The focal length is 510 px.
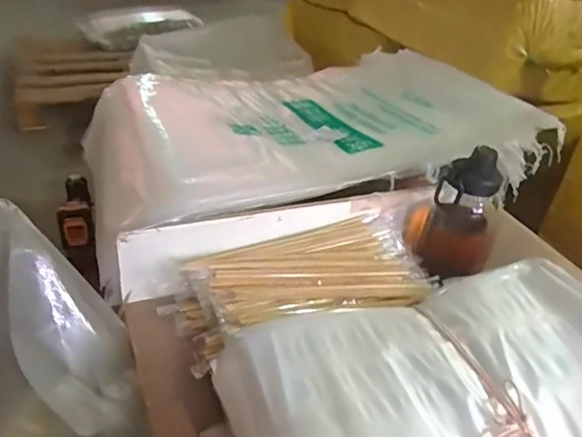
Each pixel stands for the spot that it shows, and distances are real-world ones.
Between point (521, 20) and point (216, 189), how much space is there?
0.89m

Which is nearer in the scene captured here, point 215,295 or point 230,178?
point 215,295

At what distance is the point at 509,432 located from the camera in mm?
432

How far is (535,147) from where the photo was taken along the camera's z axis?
86.0 cm

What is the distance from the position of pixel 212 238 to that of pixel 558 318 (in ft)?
1.32

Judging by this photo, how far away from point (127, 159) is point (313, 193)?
310 mm

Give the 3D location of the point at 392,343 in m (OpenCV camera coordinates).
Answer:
(0.102, 0.126, 0.514)

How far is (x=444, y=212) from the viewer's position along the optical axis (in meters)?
0.70

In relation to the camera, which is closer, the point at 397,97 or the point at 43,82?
the point at 397,97

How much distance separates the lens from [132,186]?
2.204 feet

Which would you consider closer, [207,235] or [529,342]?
[529,342]

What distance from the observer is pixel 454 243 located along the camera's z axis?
66.2 centimetres

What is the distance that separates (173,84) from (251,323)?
525 mm

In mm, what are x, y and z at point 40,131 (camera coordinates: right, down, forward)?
(-856, -298, 1741)

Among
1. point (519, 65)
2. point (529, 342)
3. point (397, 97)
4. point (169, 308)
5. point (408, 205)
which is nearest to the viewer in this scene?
point (529, 342)

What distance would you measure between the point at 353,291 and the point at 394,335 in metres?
0.10

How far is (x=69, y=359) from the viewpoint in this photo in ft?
1.95

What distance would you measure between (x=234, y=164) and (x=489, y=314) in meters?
0.37

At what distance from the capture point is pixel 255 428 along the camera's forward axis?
17.05 inches

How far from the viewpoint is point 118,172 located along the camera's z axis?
76.4 centimetres

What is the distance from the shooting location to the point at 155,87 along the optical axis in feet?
2.89

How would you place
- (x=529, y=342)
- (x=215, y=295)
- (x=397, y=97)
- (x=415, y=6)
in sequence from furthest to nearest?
(x=415, y=6) → (x=397, y=97) → (x=215, y=295) → (x=529, y=342)

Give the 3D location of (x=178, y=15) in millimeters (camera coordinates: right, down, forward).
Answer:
(-388, -699, 1754)
